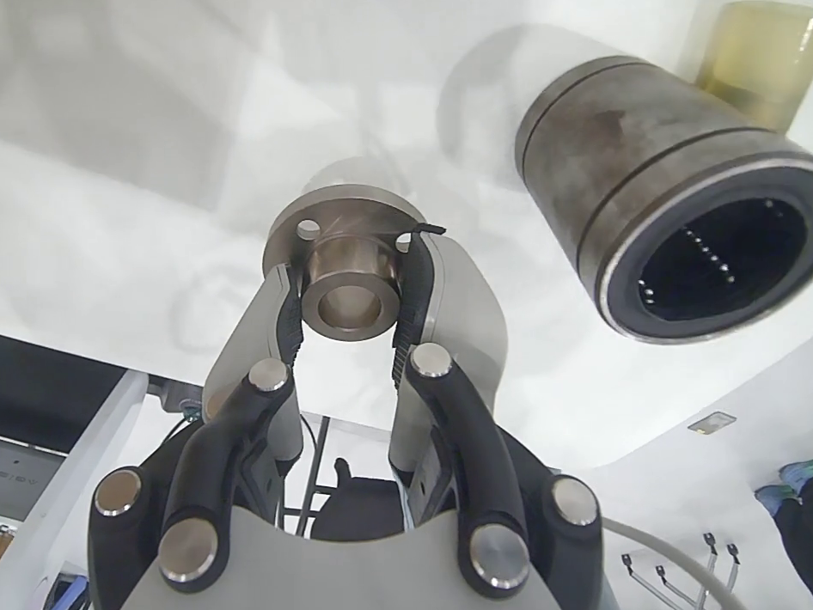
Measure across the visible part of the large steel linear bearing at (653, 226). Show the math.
Actual size ≈ 5.5 cm
Opposite edges: (602, 317), (725, 103)
Size in pixels = √((725 - 602)² + (317 - 103)²) = 247 px
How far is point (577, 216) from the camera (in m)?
0.097
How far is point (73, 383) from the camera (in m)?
0.525
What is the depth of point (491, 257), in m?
0.175
